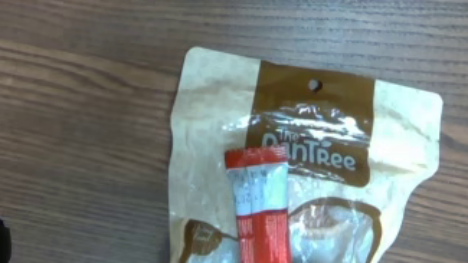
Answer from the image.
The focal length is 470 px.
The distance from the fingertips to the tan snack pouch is 18.2 cm.
